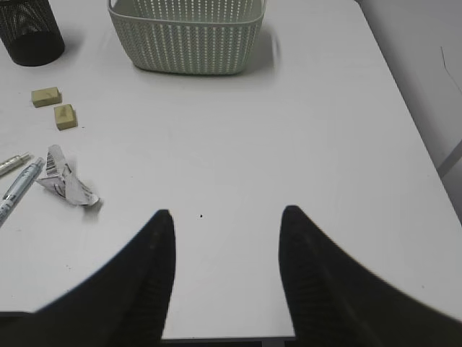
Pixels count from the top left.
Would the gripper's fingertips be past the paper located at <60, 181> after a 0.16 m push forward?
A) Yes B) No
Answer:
B)
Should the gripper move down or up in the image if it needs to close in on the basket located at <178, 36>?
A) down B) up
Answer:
B)
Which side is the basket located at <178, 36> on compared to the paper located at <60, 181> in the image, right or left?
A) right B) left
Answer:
A)
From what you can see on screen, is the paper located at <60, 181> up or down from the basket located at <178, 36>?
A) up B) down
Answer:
B)
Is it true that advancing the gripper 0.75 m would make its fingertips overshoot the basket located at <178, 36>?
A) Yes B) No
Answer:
A)
